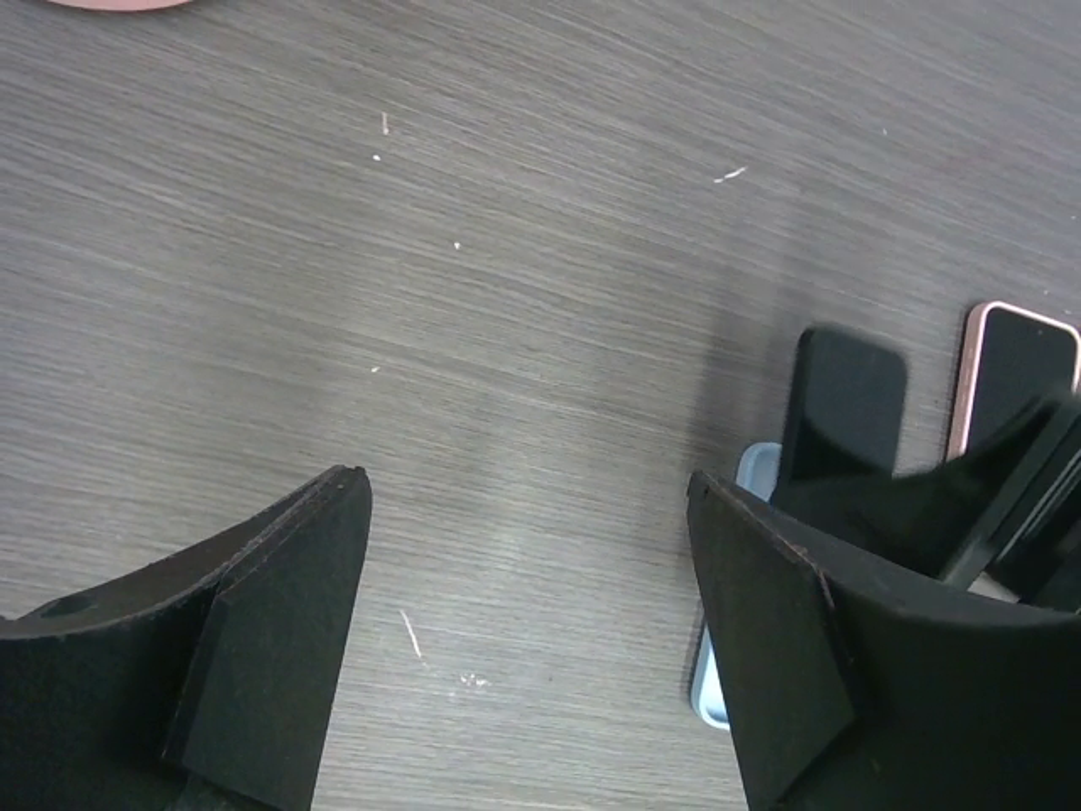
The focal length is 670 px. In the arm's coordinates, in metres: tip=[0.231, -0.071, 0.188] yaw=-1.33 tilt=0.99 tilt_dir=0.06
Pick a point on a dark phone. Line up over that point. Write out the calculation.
Dark phone: at (850, 381)
Where the gripper would land: (430, 478)
Error right in the picture: about 0.182 m
Error up in the picture: about 0.045 m
Picture right, in the arm's axes = (cos(yaw), sin(yaw)) = (cos(-1.33), sin(-1.33)) = (0.238, -0.971)
Picture up, in the arm's axes = (-sin(yaw), cos(yaw)) = (0.971, 0.238)
Move = error right * picture right + error up * picture up = 0.182 * (0.238, -0.971) + 0.045 * (0.971, 0.238) = (0.087, -0.166) m
Target = tip + move = (0.231, -0.071) + (0.087, -0.166) = (0.318, -0.237) m
Distance to move = sqrt(0.087^2 + (-0.166)^2) = 0.187 m
Already lined up (within 0.02 m)? 0.187 >= 0.02, so no
